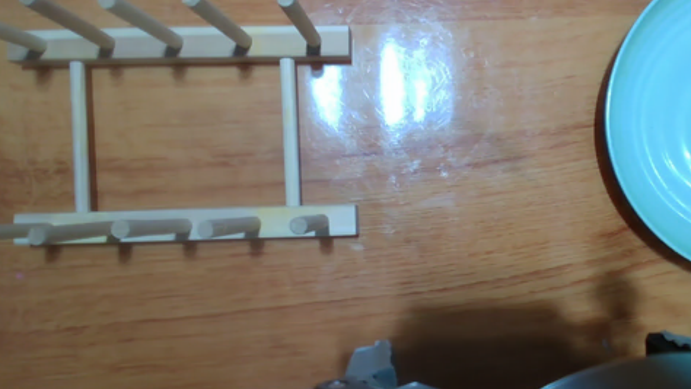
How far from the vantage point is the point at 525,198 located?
417 millimetres

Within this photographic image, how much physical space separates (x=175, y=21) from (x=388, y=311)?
0.230m

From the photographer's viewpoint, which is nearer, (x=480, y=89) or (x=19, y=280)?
(x=480, y=89)

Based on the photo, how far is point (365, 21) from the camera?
1.390 ft

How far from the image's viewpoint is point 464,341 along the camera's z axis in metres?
0.420

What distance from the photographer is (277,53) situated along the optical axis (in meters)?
0.411

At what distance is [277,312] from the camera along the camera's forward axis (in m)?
0.431

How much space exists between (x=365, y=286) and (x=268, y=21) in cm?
18.1

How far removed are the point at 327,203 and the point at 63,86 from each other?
18.4 centimetres

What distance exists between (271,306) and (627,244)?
233 mm

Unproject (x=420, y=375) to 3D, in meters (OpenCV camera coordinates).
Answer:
(0.048, 0.117, 0.423)

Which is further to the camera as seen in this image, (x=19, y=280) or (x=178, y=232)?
(x=19, y=280)

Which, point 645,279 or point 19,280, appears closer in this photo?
point 645,279

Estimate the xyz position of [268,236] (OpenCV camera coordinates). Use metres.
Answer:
(-0.047, 0.026, 0.411)

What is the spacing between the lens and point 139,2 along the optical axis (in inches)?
17.17

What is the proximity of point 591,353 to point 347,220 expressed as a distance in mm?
178

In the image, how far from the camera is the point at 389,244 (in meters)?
0.425

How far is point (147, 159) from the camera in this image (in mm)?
437

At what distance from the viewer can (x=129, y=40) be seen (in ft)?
1.371

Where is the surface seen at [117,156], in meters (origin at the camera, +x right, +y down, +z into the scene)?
(-0.146, -0.024, 0.439)

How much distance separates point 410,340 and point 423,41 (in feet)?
0.631
